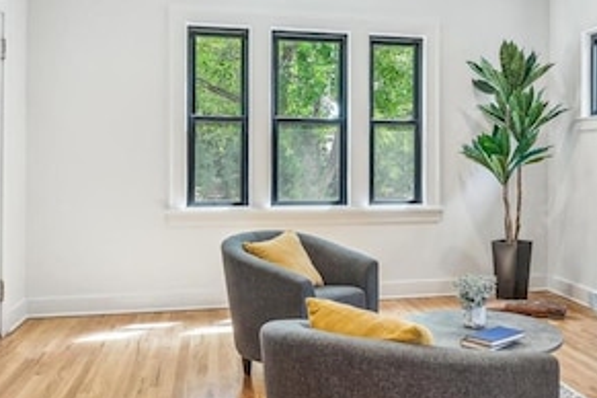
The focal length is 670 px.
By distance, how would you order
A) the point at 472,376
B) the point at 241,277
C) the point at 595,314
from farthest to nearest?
the point at 595,314 > the point at 241,277 > the point at 472,376

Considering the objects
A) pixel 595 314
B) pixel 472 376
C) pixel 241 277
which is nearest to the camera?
pixel 472 376

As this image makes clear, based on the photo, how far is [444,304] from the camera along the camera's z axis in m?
5.16

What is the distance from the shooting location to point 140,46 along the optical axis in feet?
16.6

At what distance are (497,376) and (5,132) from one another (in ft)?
12.7

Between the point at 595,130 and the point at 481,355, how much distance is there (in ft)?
12.5

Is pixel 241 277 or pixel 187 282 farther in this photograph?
pixel 187 282

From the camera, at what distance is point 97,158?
5.08m

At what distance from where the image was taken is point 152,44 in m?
5.08

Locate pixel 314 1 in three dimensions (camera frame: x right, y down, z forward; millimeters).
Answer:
(144, -1562, 5252)

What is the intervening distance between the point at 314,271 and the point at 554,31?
10.4 feet

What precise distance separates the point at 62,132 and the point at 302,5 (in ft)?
6.57

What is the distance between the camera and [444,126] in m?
5.42

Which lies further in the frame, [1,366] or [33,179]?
[33,179]

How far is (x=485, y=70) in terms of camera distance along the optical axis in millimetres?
5110

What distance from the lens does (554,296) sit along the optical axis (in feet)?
17.4

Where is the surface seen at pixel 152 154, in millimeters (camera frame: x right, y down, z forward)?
(-1049, -334, 5131)

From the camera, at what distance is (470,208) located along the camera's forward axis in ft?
18.0

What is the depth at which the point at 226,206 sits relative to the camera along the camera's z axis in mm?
5246

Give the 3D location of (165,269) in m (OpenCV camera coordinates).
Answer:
(-0.96, 0.52, 5.18)

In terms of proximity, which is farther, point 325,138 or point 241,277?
point 325,138

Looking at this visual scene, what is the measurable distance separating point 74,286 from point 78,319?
0.84 feet

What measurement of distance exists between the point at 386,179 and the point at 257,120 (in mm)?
1158
